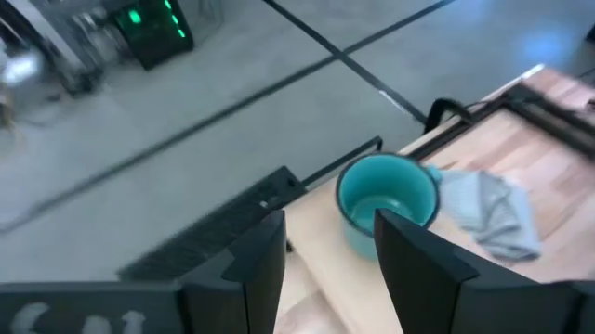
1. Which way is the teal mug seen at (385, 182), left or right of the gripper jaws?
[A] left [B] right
B
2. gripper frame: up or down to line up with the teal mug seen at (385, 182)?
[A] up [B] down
B
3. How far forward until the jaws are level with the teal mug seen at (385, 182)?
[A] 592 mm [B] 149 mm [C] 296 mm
C
